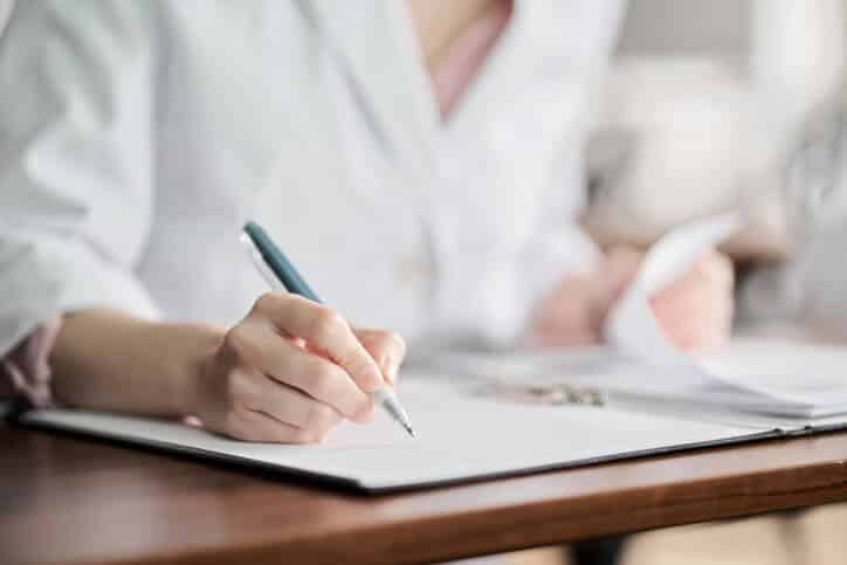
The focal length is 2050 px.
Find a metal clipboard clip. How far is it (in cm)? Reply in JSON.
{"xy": [544, 393], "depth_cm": 106.6}
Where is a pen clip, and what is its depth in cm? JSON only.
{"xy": [260, 263], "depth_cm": 98.4}
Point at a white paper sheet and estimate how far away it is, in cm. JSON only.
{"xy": [440, 441], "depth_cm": 92.0}
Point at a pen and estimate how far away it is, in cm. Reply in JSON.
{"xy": [298, 287], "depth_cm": 97.0}
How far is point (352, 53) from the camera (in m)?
1.27
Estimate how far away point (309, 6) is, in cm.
125.7
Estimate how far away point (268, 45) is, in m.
1.25
